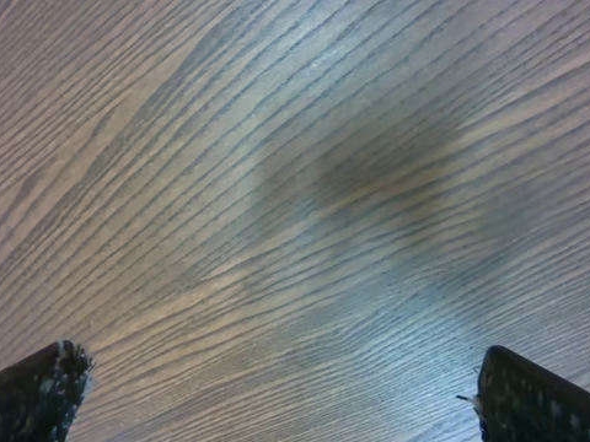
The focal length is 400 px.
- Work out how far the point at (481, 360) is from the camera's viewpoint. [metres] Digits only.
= 0.248
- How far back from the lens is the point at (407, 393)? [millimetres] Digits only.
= 262
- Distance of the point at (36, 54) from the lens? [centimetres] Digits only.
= 24.3
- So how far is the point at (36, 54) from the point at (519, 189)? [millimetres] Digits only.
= 298
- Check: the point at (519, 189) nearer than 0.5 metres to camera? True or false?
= True
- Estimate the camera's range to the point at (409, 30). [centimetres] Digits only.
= 20.8
